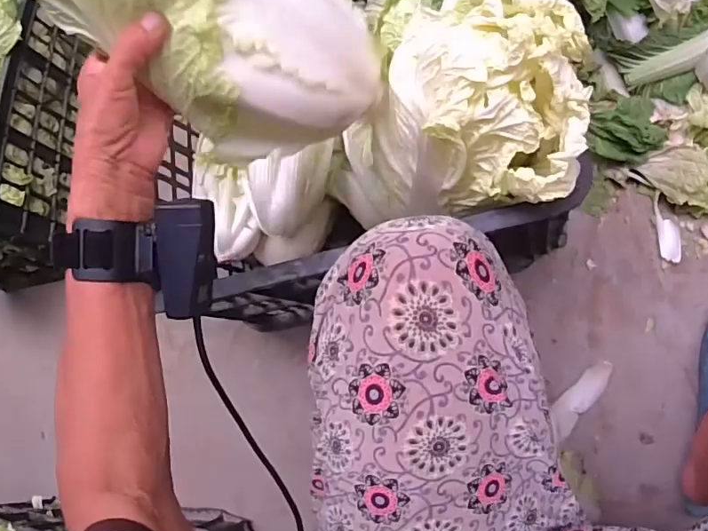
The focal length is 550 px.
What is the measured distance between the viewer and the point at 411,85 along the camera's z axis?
34.0cm

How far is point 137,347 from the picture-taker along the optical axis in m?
0.30

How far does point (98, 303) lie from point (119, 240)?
38 millimetres

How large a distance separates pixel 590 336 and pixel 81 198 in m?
0.53

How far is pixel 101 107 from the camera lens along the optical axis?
28.0 cm

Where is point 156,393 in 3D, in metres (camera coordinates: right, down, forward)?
(-0.117, 0.078, 0.305)

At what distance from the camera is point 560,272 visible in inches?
23.62

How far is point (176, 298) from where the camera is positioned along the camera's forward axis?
0.31 meters

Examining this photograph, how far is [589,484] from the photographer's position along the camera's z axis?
1.832ft

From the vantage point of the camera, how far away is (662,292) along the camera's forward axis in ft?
1.82

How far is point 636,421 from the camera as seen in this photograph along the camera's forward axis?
21.58 inches

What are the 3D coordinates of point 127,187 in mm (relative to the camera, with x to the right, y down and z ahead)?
(-135, -43, 303)

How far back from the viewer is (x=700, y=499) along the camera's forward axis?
44.8 cm

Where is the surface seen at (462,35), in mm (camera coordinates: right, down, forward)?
(66, -141, 311)

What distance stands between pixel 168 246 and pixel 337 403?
136 mm
